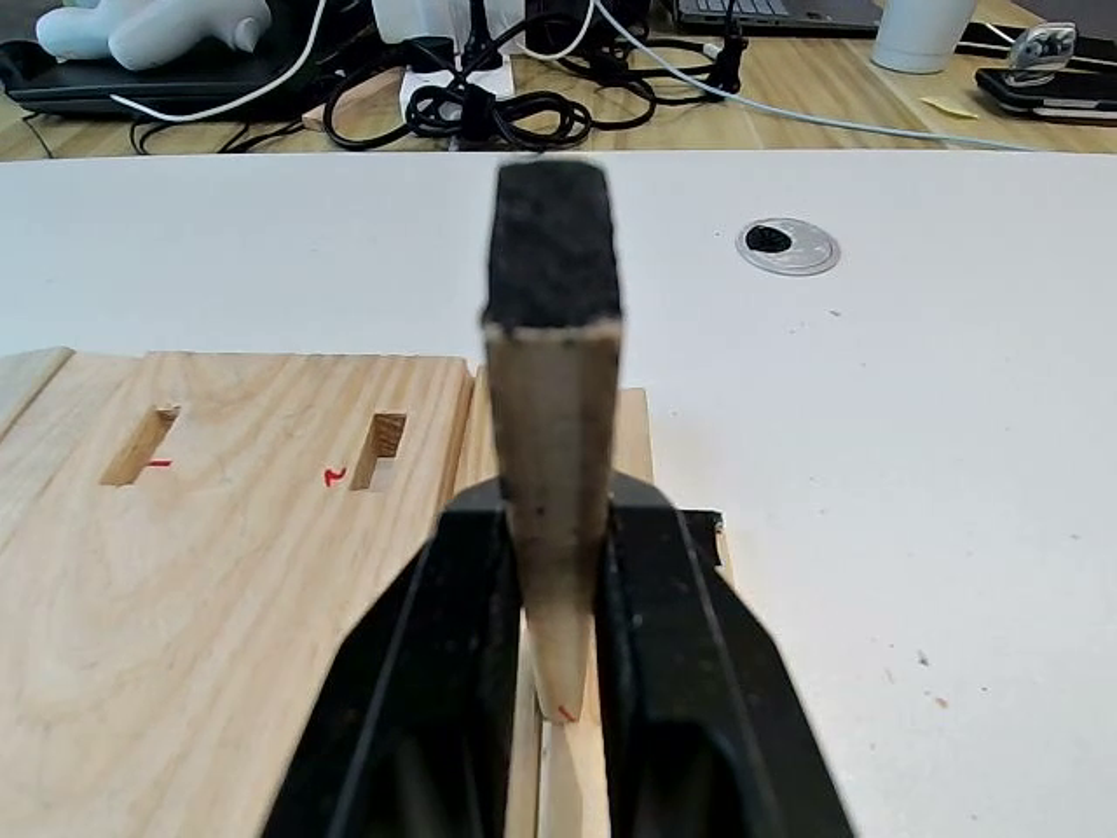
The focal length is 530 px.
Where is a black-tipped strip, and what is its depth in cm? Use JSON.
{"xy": [548, 393], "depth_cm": 5.5}
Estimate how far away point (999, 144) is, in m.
0.40
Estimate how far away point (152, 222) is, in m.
0.34
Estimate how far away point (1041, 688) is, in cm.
16.2
